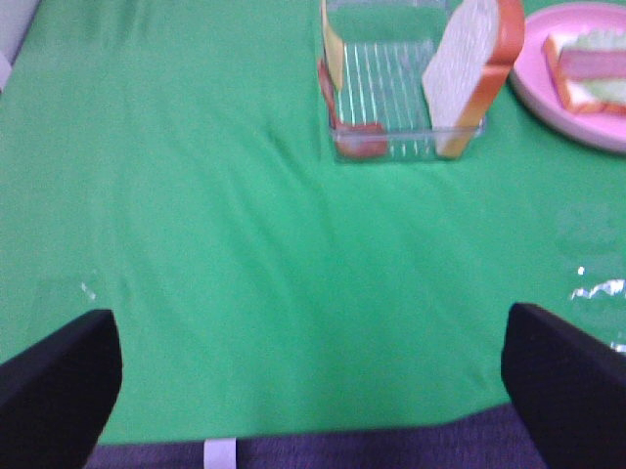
Tell the distance of the fingers tips to the plate at (603,131).
A. 81.9 cm
B. 28.9 cm
C. 57.9 cm
D. 40.9 cm
=> D
